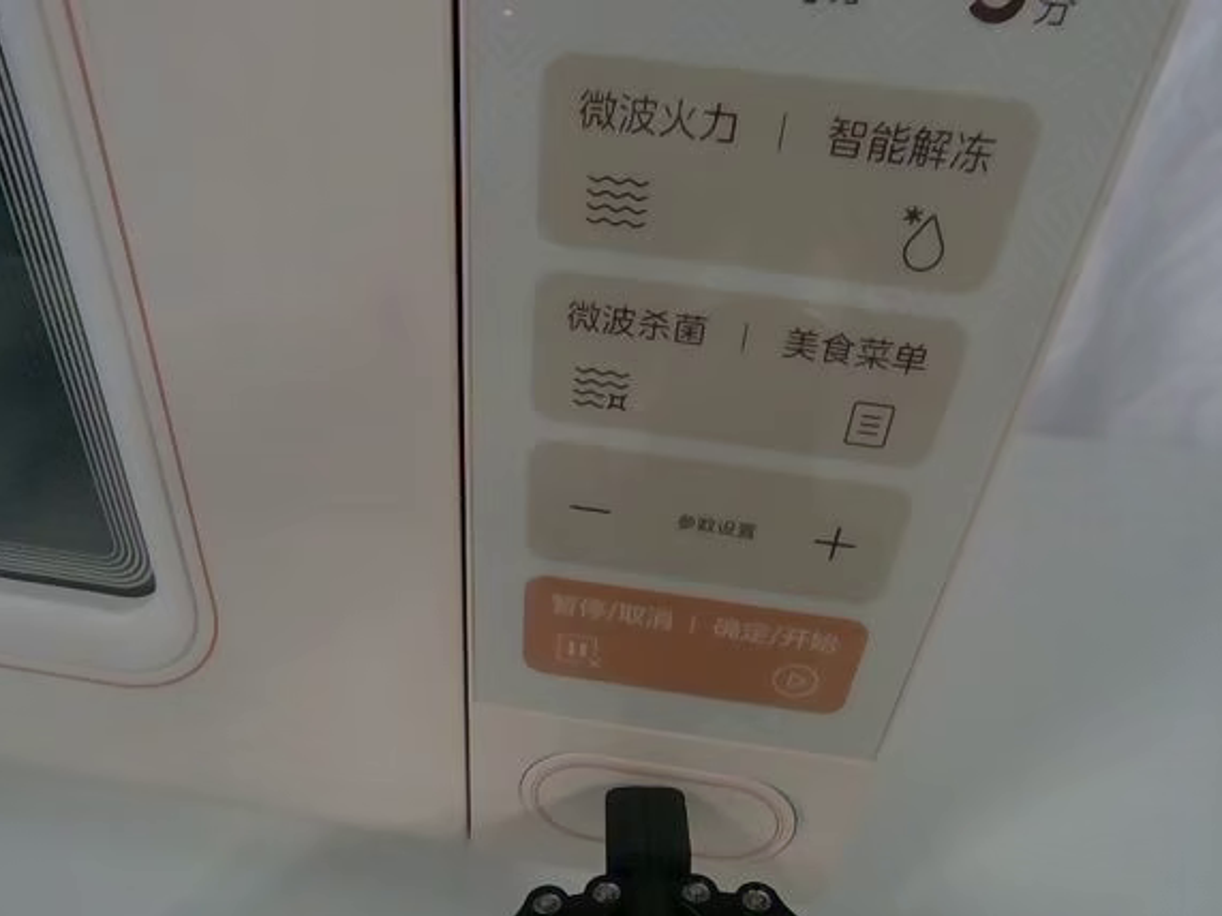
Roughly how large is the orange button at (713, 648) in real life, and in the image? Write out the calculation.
Physical size ≈ 5.9 cm
Endpoints: (524, 622), (857, 669)
Size in pixels = sqrt((857 - 524)^2 + (669 - 622)^2) = 336 px
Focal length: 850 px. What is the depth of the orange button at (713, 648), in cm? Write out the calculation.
Depth = focal length * physical size / size in pixels = 850 * 5.9 / 336 = 14.9 cm
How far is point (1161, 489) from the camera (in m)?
0.39
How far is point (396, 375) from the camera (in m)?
0.13
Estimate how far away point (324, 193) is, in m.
0.11
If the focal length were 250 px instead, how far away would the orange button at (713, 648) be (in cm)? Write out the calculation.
Depth = focal length * physical size / size in pixels = 250 * 5.9 / 336 = 4.4 cm
